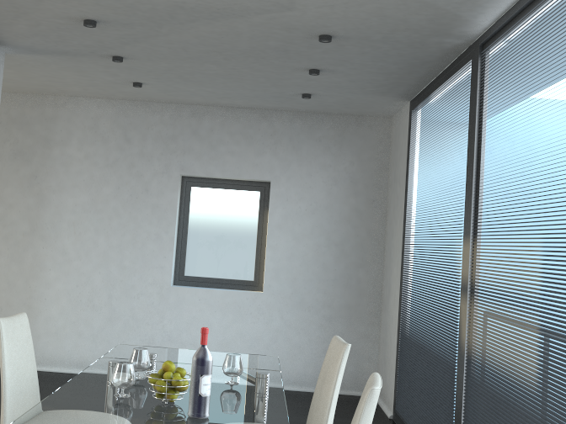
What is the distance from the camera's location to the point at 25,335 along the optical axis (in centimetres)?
358

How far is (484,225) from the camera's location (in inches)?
162

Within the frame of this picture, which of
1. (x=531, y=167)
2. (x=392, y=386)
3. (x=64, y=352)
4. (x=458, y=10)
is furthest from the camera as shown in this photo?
(x=64, y=352)

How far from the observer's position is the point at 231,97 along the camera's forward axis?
682cm

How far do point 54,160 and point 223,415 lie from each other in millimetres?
5054

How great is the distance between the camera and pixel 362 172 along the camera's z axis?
7375mm

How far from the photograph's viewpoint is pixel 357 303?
732cm

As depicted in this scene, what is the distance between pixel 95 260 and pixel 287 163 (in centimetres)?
211

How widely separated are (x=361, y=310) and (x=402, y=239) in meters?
1.15

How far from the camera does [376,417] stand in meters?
6.38

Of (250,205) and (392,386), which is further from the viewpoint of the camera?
(250,205)

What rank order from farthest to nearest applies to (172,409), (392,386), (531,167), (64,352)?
(64,352) → (392,386) → (531,167) → (172,409)

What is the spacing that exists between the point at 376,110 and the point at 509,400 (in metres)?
3.90

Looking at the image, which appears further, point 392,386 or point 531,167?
point 392,386

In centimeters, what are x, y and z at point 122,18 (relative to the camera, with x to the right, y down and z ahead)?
(-99, -119, 450)

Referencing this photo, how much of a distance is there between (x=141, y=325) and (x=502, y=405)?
432 centimetres

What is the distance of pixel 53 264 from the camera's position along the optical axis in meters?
7.24

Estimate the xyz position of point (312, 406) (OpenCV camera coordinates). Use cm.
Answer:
(14, 93, 364)

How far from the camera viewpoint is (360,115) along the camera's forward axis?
7366 millimetres

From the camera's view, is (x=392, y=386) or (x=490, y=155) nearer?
(x=490, y=155)

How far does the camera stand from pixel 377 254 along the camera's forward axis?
735 cm

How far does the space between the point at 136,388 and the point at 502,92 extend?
2.44m

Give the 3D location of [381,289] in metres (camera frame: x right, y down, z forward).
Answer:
(0.95, 0.75, 7.33)
